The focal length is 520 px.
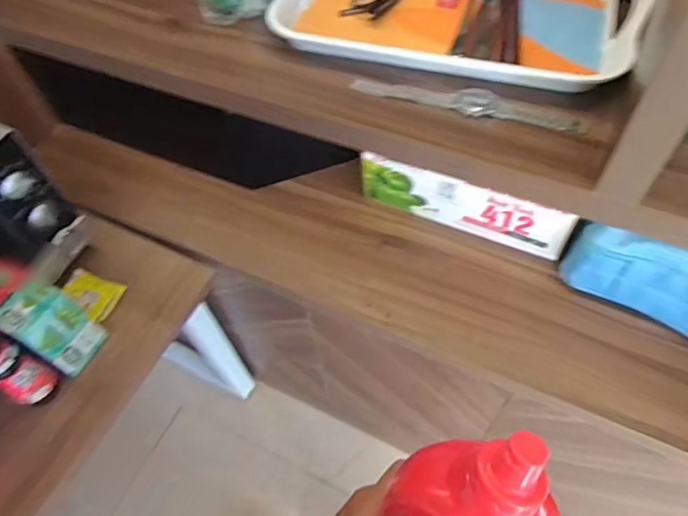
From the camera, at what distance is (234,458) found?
5.044 feet

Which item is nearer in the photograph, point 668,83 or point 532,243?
point 668,83

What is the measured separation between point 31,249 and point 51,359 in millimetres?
187

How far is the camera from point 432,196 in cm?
86.7

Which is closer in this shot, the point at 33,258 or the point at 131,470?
the point at 33,258

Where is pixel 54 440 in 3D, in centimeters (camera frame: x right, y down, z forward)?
(-42.2, 26.4, 76.4)

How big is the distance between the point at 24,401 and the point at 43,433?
5.8 centimetres

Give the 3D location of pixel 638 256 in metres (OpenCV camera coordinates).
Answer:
(0.405, -0.003, 0.720)

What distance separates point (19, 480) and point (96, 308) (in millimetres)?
259

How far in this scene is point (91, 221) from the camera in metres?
0.861

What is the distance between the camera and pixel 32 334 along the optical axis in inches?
27.70

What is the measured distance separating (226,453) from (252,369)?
293mm

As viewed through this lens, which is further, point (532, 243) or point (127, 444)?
point (127, 444)

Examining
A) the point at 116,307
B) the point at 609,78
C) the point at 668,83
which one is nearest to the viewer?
the point at 668,83

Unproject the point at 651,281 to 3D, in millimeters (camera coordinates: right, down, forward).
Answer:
(442, 33, 753)

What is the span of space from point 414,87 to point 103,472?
1.325 meters

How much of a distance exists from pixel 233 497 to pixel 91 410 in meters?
0.894

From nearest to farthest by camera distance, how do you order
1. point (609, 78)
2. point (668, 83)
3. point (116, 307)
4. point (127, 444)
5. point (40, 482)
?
point (668, 83), point (609, 78), point (40, 482), point (116, 307), point (127, 444)

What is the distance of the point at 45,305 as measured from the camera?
699 mm

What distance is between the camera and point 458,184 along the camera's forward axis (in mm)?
818

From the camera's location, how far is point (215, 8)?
0.563m

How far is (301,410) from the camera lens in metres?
1.563

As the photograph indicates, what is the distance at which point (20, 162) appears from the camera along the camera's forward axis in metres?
0.706
